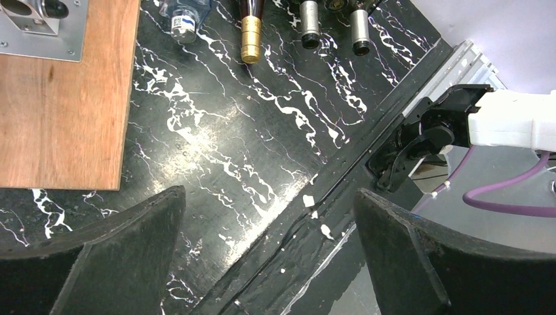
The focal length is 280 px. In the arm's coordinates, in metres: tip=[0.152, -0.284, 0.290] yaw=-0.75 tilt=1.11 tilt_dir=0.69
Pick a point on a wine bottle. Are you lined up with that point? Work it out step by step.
Wine bottle: at (254, 14)
Spot straight below the gripper: (219, 212)
Error right in the image ≈ 0.031 m
Error up in the image ≈ 0.289 m
Image right, in the arm's axes = (cos(yaw), sin(yaw)) = (cos(-0.75), sin(-0.75)) = (0.732, -0.682)
Image up, in the arm's axes = (-sin(yaw), cos(yaw)) = (0.682, 0.732)
Move = error right × image right + error up × image up = 0.031 × (0.732, -0.682) + 0.289 × (0.682, 0.732) = (0.220, 0.190) m
Target = tip + move = (0.152, -0.284) + (0.220, 0.190) = (0.372, -0.094) m
Length of the move = √(0.220² + 0.190²) = 0.291 m
Lined up (within 0.02 m)? 0.291 ≥ 0.02, so no
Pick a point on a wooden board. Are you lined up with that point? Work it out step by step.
Wooden board: at (64, 98)
Spot straight below the gripper: (219, 212)
Error right in the image ≈ -0.210 m
Error up in the image ≈ 0.142 m
Image right, in the arm's axes = (cos(yaw), sin(yaw)) = (cos(-0.75), sin(-0.75)) = (0.732, -0.682)
Image up, in the arm's axes = (-sin(yaw), cos(yaw)) = (0.682, 0.732)
Move = error right × image right + error up × image up = -0.210 × (0.732, -0.682) + 0.142 × (0.682, 0.732) = (-0.057, 0.247) m
Target = tip + move = (0.152, -0.284) + (-0.057, 0.247) = (0.095, -0.037) m
Length of the move = √((-0.057)² + 0.247²) = 0.253 m
Lined up (within 0.02 m)? 0.253 ≥ 0.02, so no
